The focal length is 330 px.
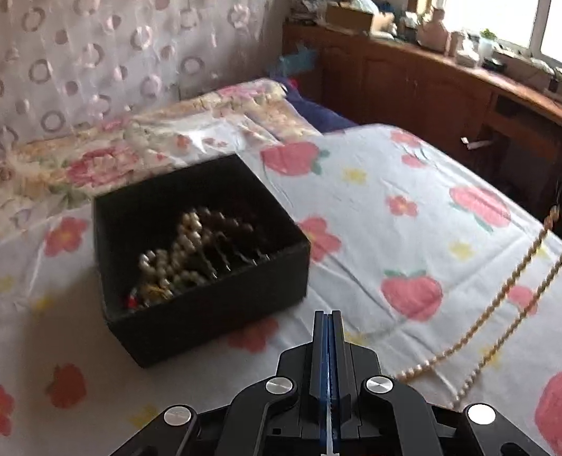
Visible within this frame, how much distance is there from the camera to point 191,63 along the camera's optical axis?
1793 mm

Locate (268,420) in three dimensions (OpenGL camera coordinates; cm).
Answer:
(-0.4, -4.5, -6.6)

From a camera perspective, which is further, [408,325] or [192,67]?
[192,67]

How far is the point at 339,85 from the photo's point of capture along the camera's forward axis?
172.0cm

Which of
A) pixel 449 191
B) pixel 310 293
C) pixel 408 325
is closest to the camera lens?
pixel 408 325

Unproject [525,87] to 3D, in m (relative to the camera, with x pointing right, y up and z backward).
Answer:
(1.038, 0.639, -1.022)

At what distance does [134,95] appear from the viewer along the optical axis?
1.74m

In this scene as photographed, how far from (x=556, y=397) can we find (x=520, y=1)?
1859 mm

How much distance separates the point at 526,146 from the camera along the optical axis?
94.6 centimetres

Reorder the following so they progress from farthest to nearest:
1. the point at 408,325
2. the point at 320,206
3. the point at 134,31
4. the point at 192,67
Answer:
the point at 192,67 → the point at 134,31 → the point at 320,206 → the point at 408,325

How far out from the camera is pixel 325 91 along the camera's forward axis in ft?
6.02

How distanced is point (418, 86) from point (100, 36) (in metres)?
1.72

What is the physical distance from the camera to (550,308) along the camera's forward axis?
0.673 ft

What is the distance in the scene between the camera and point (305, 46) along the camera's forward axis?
182.5 centimetres

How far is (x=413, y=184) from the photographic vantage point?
340mm

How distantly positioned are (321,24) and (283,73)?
0.42 meters

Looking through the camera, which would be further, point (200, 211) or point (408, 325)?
point (200, 211)

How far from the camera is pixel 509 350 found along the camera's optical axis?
182mm

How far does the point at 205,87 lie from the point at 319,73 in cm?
73.1

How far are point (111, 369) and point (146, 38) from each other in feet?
6.40

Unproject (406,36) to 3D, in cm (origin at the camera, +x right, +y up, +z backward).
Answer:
(66.2, 108.6, -149.0)

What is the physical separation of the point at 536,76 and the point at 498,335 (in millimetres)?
1513
